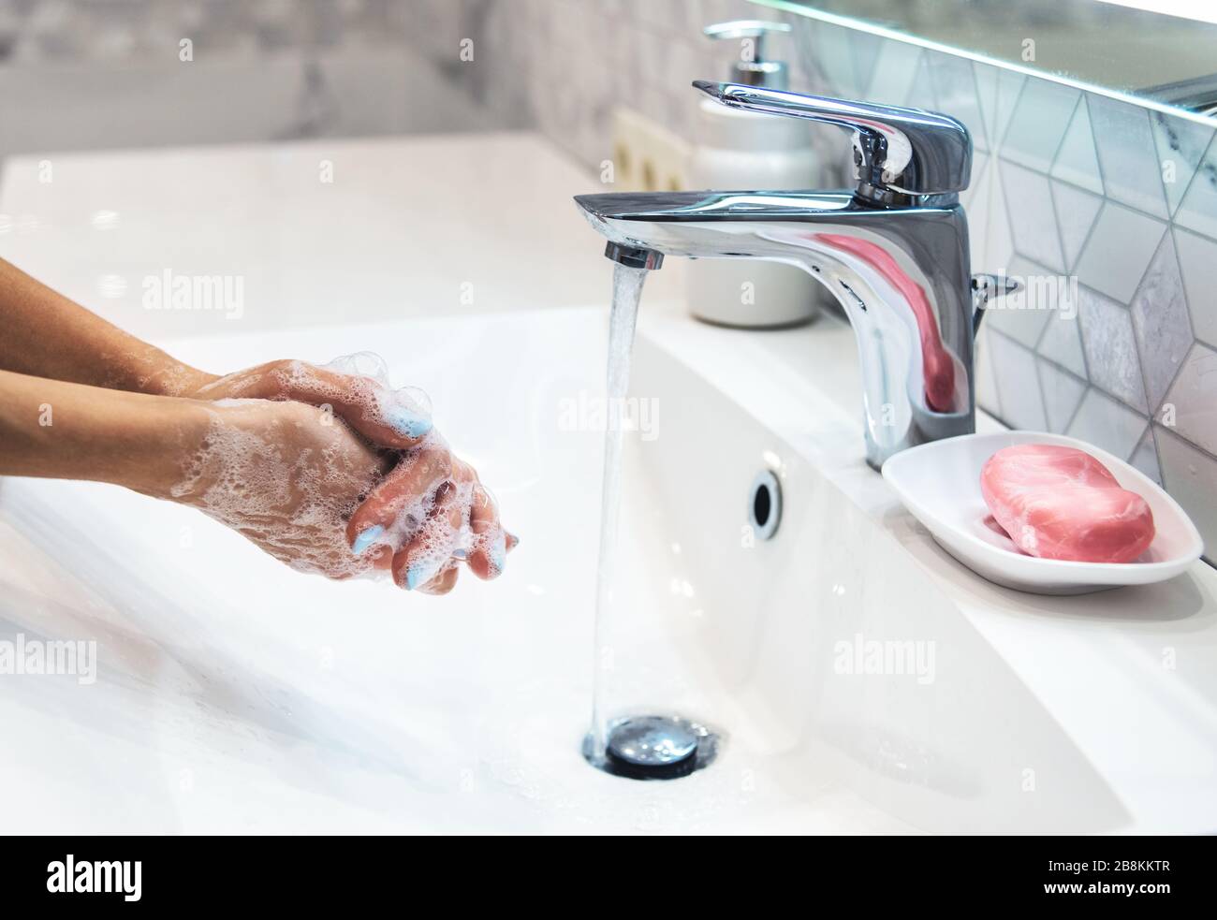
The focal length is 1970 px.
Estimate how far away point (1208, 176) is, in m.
0.753
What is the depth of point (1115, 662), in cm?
70.8
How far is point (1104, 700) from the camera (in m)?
0.689
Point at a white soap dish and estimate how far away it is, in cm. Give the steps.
Position in the image: (993, 550)
Opposite edges: (884, 477), (1195, 560)
Span in pixels = √((1195 - 884)² + (560 - 477)²) = 322 px
Actual span ≈ 12.4 cm
Distance from the camera = focal length × actual span / span in pixels = 1970 × 12.4 / 322 = 75.9 cm
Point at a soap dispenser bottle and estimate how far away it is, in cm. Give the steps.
Position in the image: (751, 168)
Opposite edges: (749, 20), (754, 327)
Span in pixels = √((754 - 749)² + (327 - 20)²) = 307 px
Actual span ≈ 15.6 cm
Distance from the camera = focal length × actual span / span in pixels = 1970 × 15.6 / 307 = 100.1 cm
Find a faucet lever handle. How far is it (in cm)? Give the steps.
Position in the image: (875, 138)
Opposite edges: (695, 80), (970, 173)
Span in pixels = √((970 - 695)² + (173 - 80)²) = 290 px
Actual span ≈ 11.6 cm
Distance from the camera = focal length × actual span / span in pixels = 1970 × 11.6 / 290 = 78.8 cm
